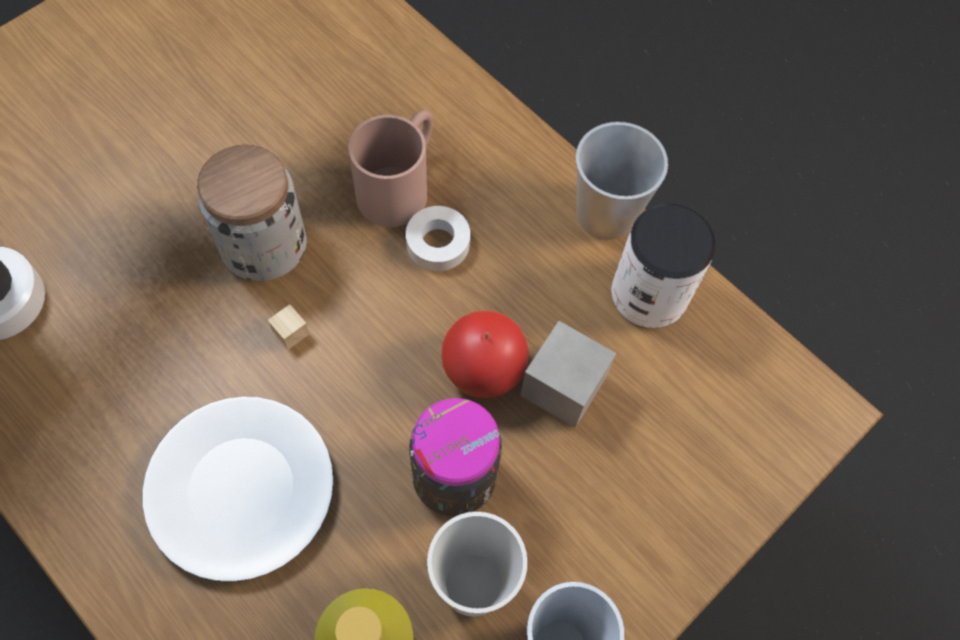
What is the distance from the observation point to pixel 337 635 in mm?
635

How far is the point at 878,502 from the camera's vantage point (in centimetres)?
148.1

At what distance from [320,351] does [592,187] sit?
0.291 meters

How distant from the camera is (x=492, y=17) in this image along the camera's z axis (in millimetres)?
1860

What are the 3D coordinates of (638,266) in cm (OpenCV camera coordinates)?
(13.6, -4.6, 82.9)

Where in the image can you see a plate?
(237, 488)

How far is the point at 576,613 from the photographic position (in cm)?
76.1

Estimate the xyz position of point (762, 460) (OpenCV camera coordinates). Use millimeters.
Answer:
(253, 126, 862)

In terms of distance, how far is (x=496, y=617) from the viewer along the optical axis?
0.796m

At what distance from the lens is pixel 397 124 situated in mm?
908

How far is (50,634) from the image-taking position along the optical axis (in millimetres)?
1358

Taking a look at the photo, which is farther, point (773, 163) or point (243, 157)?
point (773, 163)

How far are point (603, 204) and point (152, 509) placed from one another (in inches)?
18.71

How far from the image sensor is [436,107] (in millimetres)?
1012

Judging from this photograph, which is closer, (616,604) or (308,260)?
(616,604)

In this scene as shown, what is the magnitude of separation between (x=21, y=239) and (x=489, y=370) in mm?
479

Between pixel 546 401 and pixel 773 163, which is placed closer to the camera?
pixel 546 401

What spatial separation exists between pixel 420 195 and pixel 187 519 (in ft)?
1.193
